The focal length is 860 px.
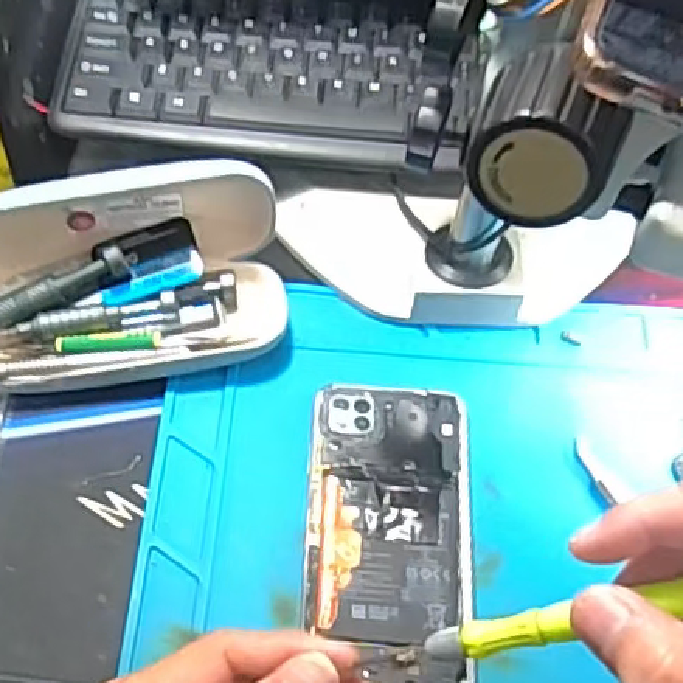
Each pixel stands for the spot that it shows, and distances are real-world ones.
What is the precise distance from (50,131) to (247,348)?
0.17 meters

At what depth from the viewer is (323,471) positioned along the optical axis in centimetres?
41.3

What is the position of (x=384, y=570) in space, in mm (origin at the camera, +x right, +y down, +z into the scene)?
(18, 104, 384)

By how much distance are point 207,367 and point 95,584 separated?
125 millimetres

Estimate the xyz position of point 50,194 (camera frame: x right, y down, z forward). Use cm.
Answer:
(-14.0, -6.8, 41.5)

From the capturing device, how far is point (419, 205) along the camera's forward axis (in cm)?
48.9

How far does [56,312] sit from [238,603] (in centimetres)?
17.8

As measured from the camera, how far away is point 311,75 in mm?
501

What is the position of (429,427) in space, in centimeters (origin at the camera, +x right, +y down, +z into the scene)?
(4.1, 4.4, 43.0)

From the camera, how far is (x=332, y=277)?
0.49m

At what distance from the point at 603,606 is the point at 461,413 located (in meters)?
0.21

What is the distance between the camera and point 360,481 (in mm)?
409

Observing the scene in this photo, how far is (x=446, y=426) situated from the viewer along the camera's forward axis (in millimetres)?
433

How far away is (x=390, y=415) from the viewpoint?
1.420ft

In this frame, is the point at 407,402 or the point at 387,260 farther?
the point at 387,260

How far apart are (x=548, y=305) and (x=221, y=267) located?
17.8 cm

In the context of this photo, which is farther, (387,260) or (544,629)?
(387,260)

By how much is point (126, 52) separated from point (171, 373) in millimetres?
187

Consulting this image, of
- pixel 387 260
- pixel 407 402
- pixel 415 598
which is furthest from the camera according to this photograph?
pixel 387 260

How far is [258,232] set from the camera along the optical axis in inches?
18.22

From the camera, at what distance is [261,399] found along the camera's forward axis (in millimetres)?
444

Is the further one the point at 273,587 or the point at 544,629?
the point at 273,587

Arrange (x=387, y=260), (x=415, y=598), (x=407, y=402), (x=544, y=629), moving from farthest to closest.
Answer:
(x=387, y=260) → (x=407, y=402) → (x=415, y=598) → (x=544, y=629)
